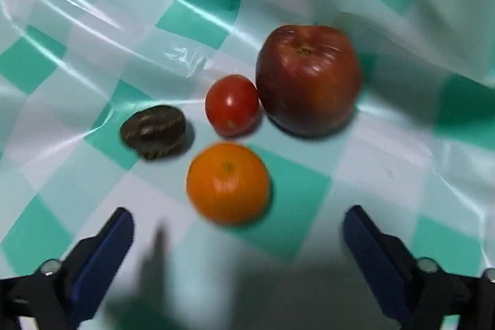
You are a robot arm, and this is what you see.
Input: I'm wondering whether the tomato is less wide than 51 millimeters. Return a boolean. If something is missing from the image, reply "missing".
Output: True
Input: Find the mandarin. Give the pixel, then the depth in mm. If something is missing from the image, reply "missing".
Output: column 227, row 182, 121 millimeters
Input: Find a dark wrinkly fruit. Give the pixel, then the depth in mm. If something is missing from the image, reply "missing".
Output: column 156, row 132, 150 millimeters
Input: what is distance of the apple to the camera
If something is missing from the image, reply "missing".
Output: I'd estimate 135 millimeters.
